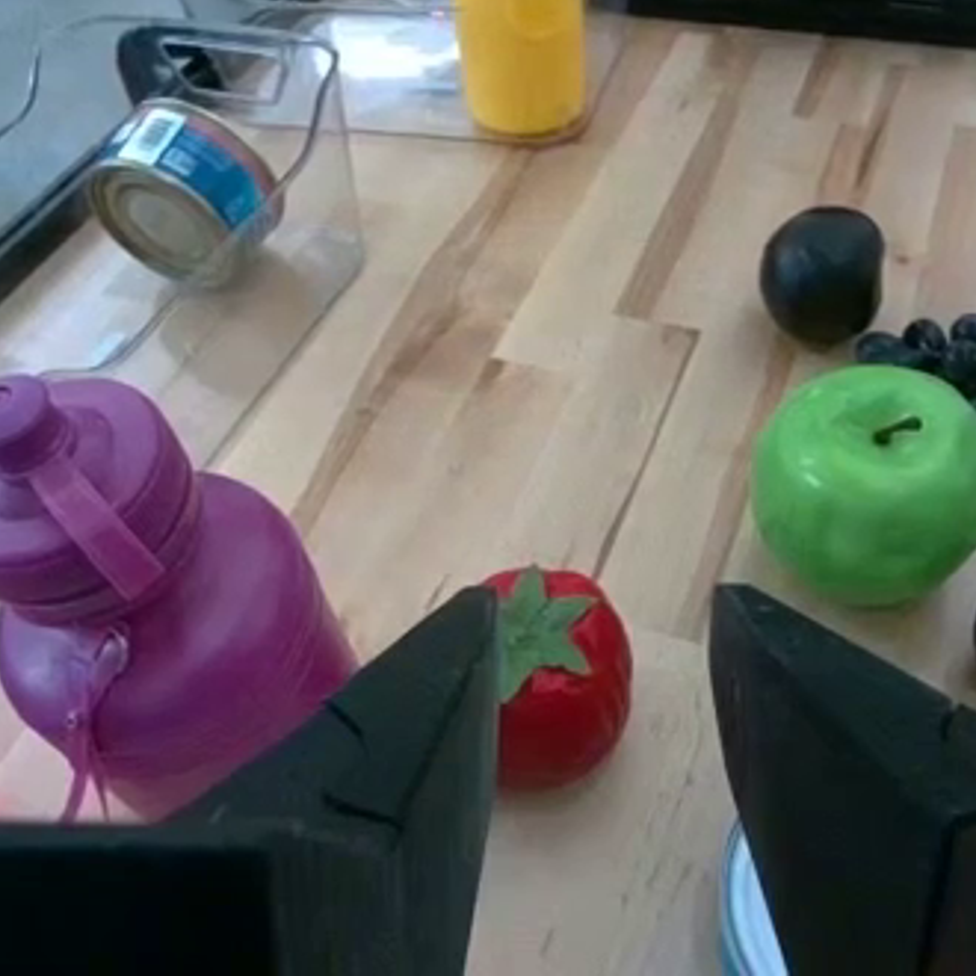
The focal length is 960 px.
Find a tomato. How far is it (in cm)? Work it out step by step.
Pixel: (563, 634)
Edges: (556, 573), (568, 780)
Size in the image = √((568 − 556)² + (780 − 573)²) = 207 px
True size ≈ 6.1 cm
Distance = focal length × true size / size in the image = 960 × 6.1 / 207 = 28.3 cm
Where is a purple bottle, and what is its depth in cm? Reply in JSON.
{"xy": [170, 640], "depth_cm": 19.6}
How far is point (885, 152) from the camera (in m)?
0.52
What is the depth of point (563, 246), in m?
0.49
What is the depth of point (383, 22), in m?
0.66
